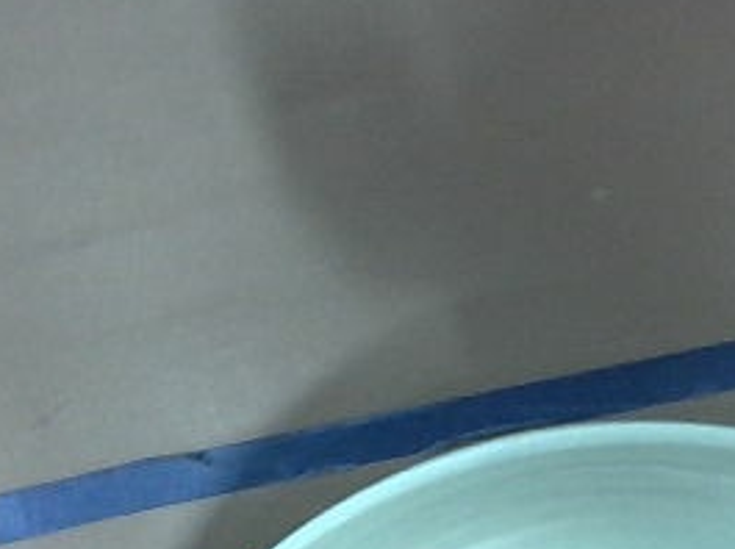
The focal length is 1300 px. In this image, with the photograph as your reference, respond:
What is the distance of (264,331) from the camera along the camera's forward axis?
23.3 centimetres

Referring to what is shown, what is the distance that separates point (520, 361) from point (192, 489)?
0.216 ft

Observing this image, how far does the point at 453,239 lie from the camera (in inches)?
8.93

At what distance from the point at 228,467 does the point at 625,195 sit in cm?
8.8

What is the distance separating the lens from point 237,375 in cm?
23.6

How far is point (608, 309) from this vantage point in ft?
0.753

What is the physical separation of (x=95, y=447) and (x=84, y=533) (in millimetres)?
18

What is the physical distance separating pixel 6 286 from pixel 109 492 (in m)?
0.043

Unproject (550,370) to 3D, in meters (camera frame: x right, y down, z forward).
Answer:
(0.033, 0.017, 0.233)

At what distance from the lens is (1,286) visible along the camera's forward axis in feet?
0.763

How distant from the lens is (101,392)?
238 millimetres

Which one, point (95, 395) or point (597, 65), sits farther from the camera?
point (95, 395)

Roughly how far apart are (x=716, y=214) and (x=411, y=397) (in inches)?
2.49

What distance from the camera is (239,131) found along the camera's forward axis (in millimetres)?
223

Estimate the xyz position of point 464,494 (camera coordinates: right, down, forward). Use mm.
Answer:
(17, 38, 219)

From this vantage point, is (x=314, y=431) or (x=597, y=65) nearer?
(x=597, y=65)

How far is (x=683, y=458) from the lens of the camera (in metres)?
0.215

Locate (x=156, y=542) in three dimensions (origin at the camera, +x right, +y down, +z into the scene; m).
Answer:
(-0.040, 0.051, 0.246)

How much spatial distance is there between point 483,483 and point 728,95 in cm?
7.7

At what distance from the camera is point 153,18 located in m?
0.218
